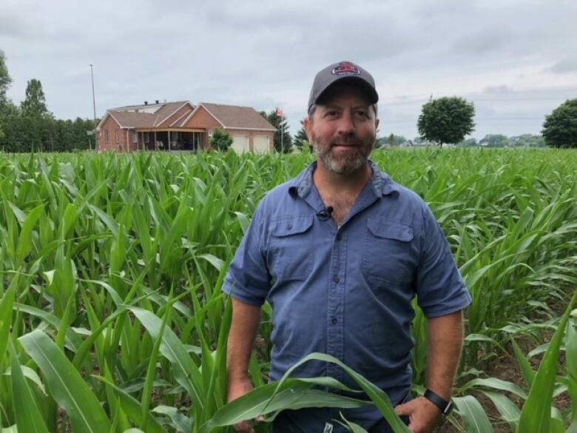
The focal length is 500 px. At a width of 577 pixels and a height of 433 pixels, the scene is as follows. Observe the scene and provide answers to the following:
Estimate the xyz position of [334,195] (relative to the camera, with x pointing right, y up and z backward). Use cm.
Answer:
(13, 6, -134)

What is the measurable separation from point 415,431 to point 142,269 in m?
1.34

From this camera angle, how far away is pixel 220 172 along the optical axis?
377cm

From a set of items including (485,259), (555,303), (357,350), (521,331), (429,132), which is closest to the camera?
(357,350)

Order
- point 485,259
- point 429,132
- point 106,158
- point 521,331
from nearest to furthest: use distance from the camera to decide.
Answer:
point 521,331, point 485,259, point 106,158, point 429,132

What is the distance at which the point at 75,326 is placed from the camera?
1790 millimetres

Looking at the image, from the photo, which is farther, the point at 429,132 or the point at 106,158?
the point at 429,132

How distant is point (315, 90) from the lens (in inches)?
52.7

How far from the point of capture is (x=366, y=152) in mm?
1309

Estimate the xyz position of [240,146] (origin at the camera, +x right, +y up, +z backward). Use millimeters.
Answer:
(-3816, 5621, -39750)

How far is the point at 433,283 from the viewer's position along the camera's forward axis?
1.32 metres

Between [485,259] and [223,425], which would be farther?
[485,259]

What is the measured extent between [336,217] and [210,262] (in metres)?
0.86

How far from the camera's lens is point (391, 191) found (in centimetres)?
133

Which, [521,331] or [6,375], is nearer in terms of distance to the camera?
[6,375]

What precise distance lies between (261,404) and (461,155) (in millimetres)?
7256

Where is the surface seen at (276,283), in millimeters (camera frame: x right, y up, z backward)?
(-34, -185, -1379)

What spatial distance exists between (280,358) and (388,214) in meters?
0.50

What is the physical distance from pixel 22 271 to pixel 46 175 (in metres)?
1.14

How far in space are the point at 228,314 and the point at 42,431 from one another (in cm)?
51

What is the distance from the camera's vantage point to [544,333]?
281 cm

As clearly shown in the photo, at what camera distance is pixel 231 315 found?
1.31 meters

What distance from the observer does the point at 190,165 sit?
4566 millimetres
